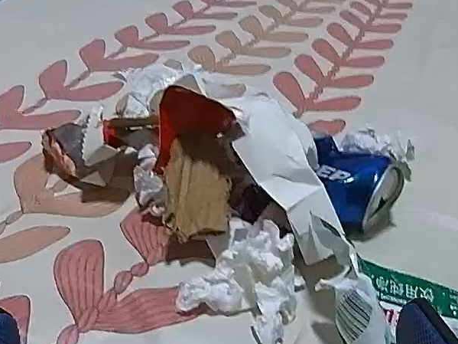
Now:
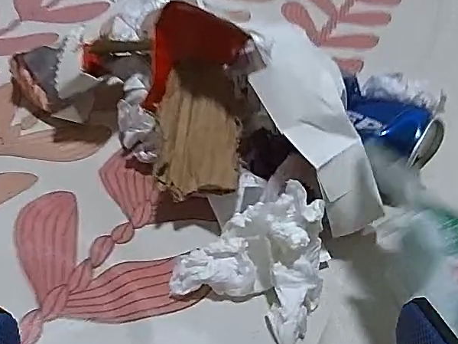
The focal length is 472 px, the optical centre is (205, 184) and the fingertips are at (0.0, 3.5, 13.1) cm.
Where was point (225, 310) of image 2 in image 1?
[219, 322]
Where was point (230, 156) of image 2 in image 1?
[222, 206]
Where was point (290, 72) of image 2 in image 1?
[265, 138]
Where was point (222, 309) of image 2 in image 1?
[217, 321]
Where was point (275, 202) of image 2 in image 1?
[255, 238]
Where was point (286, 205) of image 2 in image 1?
[263, 239]
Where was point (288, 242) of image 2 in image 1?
[265, 266]
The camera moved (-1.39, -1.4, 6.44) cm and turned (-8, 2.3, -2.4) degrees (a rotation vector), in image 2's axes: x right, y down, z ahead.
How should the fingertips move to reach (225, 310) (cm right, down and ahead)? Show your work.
In image 1: (219, 322)
Lens distortion: small
Without the rotation = (219, 322) rotated by (8, -2.3, 2.4) degrees = (196, 253)
Disparity in y = 253 - 310 = -57 px
Pixels from centre = 253 - 184 = 69 px
Depth = (focal length * move down - pixels from centre * move ahead) / disparity = (472 * (-1.4) - 69 * 6.44) / (-57) = (-660.8 - 444.36) / (-57) = -1105.16 / (-57) = 19.4 cm
Right of the camera = (x - centre x) * depth / focal length = (225 - 205) * 19.4 / 472 = 0.8 cm
Down from the camera = (y - centre y) * depth / focal length = (310 - 184) * 19.4 / 472 = 5.2 cm
Offset = (right, down, depth) - fingertips = (0.8, 5.2, 19.4) - (0.0, 3.5, 13.1) = (0.8, 1.7, 6.3) cm
Between the fingers? no
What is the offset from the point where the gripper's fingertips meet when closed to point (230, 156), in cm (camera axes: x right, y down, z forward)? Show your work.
In image 1: (222, 206)
Lens distortion: small
Without the rotation = (222, 206) rotated by (8, -2.3, 2.4) degrees = (203, 140)
Disparity in x = 203 - 230 = -27 px
Pixels from centre = 203 - 205 = -2 px
Depth = (focal length * move right - pixels from centre * move ahead) / disparity = (472 * (-1.39) - (-2) * 6.44) / (-27) = (-656.08 - (-12.88)) / (-27) = -643.2 / (-27) = 23.8 cm
Right of the camera = (x - centre x) * depth / focal length = (230 - 205) * 23.8 / 472 = 1.3 cm
Down from the camera = (y - centre y) * depth / focal length = (156 - 184) * 23.8 / 472 = -1.4 cm
Offset = (right, down, depth) - fingertips = (1.3, -1.4, 23.8) - (0.0, 3.5, 13.1) = (1.3, -4.9, 10.7) cm
Between the fingers? no
